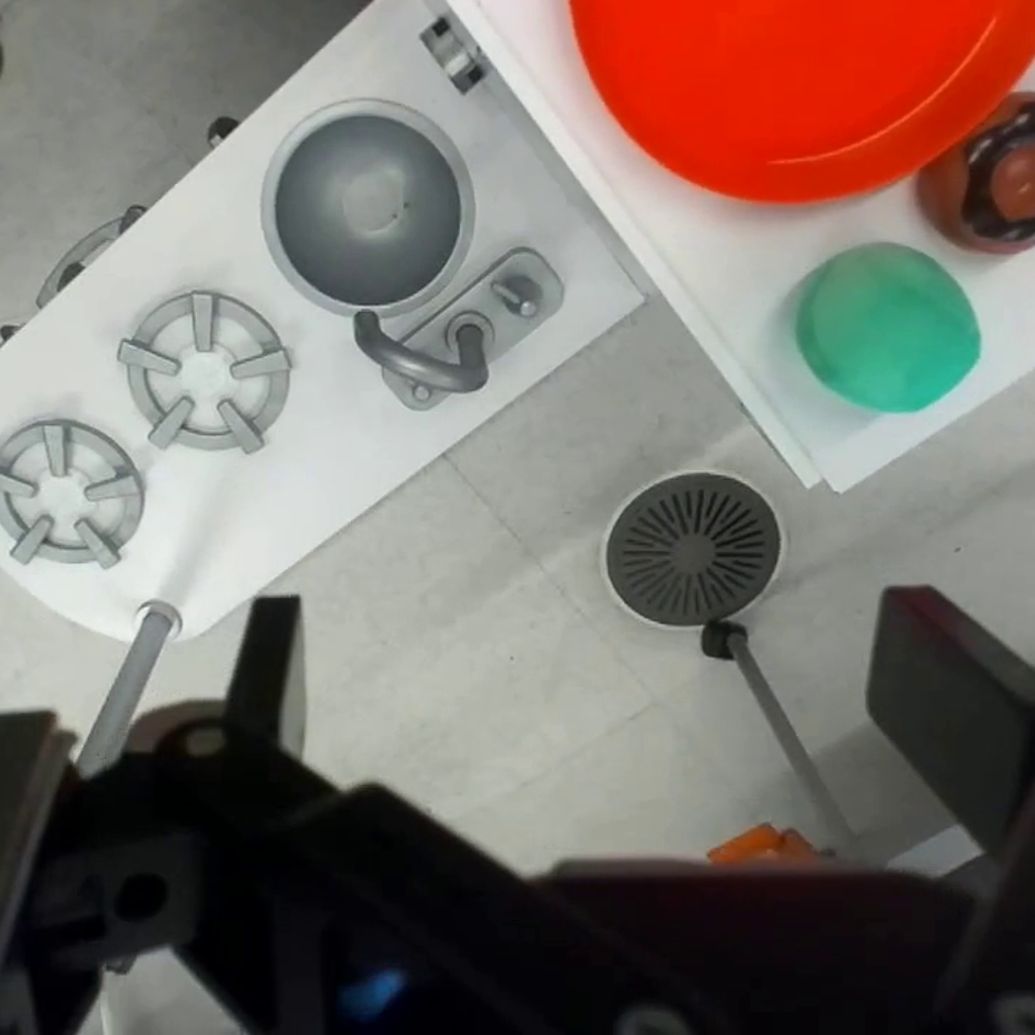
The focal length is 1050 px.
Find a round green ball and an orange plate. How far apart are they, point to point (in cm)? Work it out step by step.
Round green ball: at (889, 327), depth ~ 39.8 cm
Orange plate: at (815, 85), depth ~ 40.7 cm
Gap in the image plane ~ 9.8 cm
Depth gap = 40.7 - 39.8 = 0.9 cm
Total distance = sqrt(gap in the image plane**2 + depth gap**2) = sqrt(9.8**2 + 0.9**2) = 9.8 cm
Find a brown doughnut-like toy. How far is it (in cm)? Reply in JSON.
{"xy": [1012, 176], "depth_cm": 40.0}
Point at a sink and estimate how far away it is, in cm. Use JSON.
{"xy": [370, 209], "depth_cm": 82.6}
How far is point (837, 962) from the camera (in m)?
0.09
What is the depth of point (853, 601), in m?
1.42
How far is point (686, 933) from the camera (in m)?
0.09
